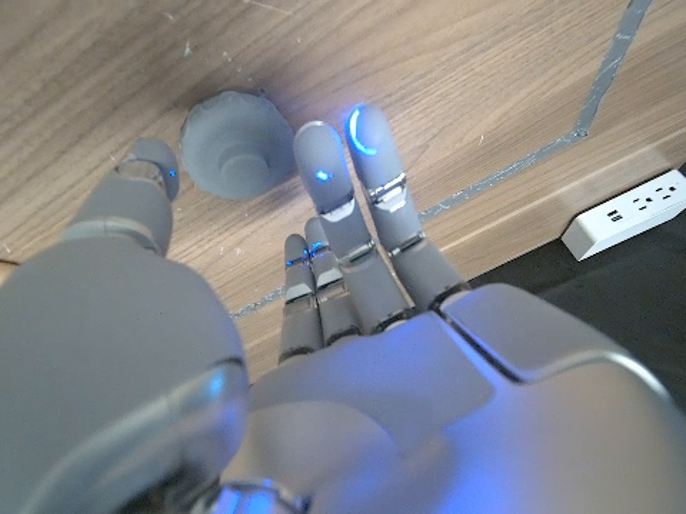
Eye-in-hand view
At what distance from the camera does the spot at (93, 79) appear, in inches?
5.3 in.
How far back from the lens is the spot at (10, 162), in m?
0.147 m.
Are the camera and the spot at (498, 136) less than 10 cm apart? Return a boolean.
False
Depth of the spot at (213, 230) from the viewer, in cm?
23.2 cm.
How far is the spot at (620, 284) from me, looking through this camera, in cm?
47.5 cm.
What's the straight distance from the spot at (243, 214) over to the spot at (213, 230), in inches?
1.0 in.
